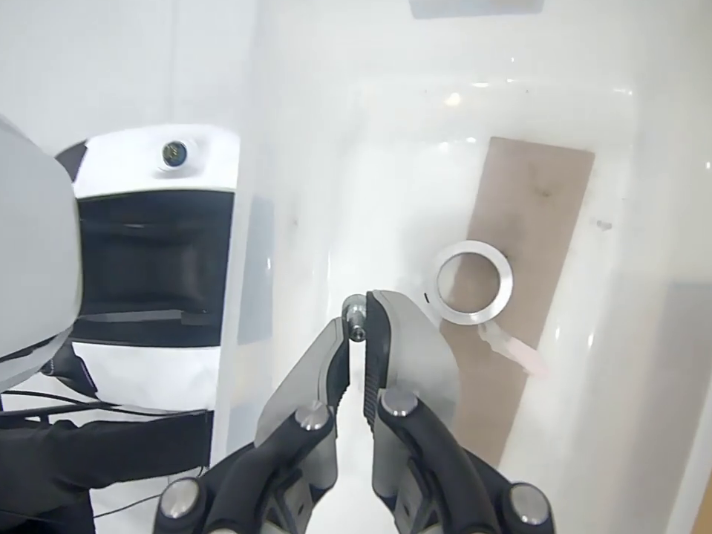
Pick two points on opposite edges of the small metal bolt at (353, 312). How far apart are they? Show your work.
Actual size ~ 1.7 cm
Edges: (353, 295), (353, 342)
Size in pixels = 342 - 295 = 47 px
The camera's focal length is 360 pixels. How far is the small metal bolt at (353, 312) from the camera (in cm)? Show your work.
Distance = focal length * actual size / size in pixels = 360 * 1.7 / 47 = 13.0 cm
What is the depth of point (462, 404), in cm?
23.1
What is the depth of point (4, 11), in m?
1.12
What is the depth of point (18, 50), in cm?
111.2
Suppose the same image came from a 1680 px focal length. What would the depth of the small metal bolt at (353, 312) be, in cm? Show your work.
Distance = focal length * actual size / size in pixels = 1680 * 1.7 / 47 = 60.8 cm
